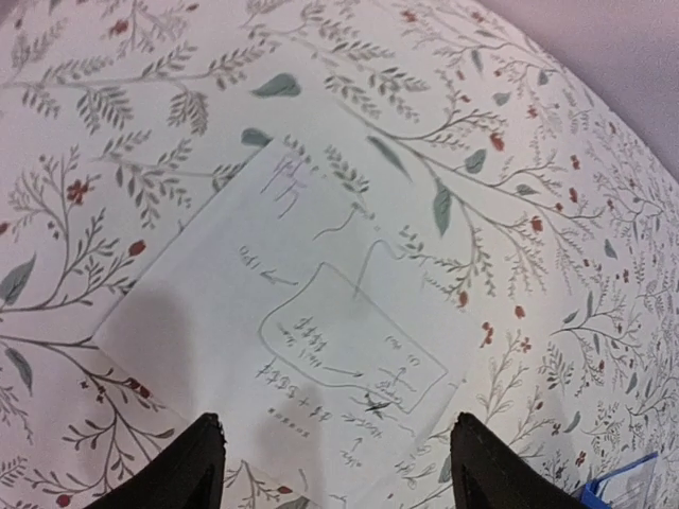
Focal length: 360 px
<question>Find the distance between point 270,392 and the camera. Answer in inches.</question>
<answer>6.9 inches</answer>
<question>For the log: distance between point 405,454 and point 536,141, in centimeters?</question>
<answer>27.5 centimeters</answer>
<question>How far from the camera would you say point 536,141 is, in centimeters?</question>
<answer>28.1 centimeters</answer>
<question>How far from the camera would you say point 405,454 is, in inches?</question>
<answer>7.7 inches</answer>
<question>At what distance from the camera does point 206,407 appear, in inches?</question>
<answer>6.5 inches</answer>
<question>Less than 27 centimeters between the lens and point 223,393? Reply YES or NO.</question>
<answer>YES</answer>
